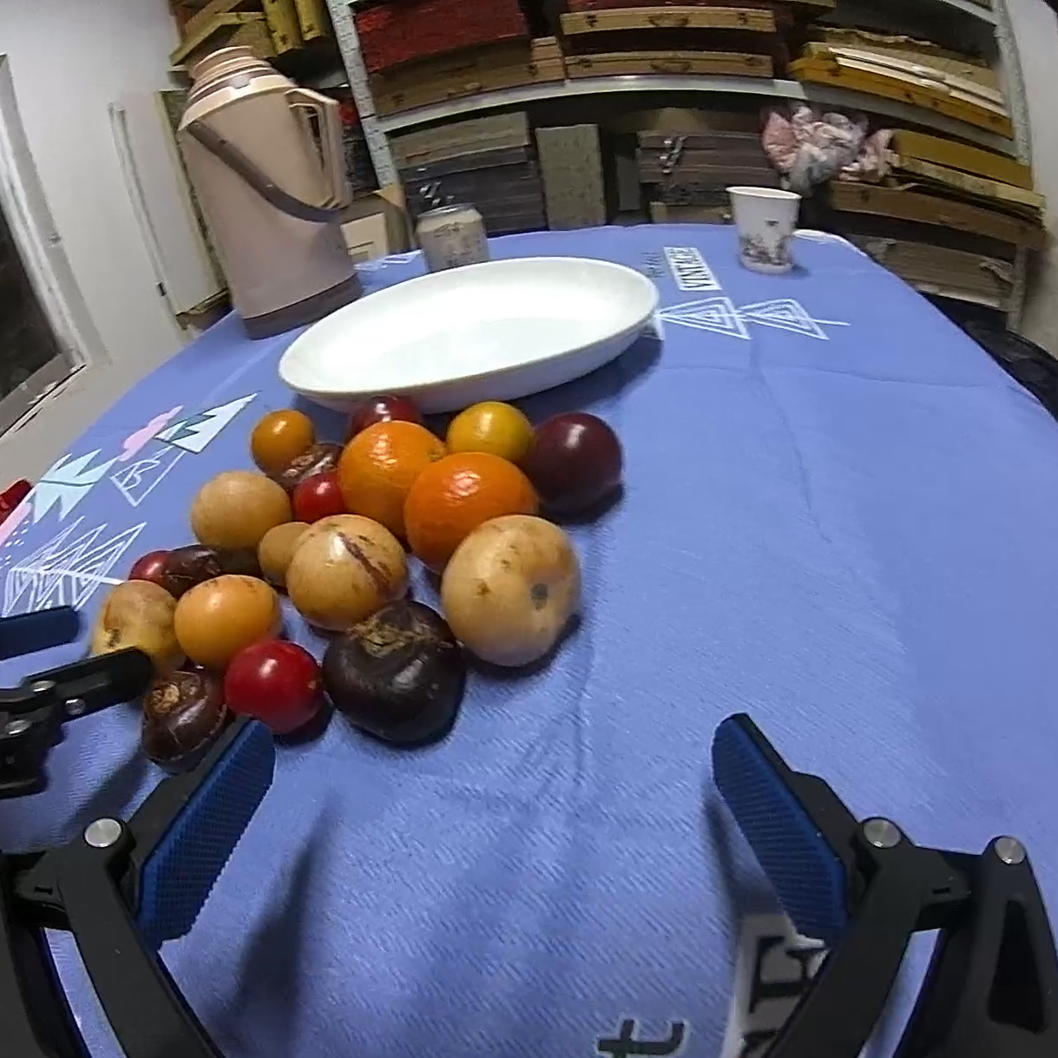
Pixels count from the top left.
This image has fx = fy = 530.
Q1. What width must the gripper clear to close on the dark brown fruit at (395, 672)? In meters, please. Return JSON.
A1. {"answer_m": 0.040}

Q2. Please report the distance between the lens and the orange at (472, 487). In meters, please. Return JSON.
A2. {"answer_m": 0.171}

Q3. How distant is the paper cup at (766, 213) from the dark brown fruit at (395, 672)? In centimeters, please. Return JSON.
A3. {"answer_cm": 51.2}

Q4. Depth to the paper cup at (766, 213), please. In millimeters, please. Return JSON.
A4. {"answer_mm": 367}

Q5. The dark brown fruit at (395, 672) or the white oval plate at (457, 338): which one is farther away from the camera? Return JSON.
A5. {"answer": "white oval plate"}

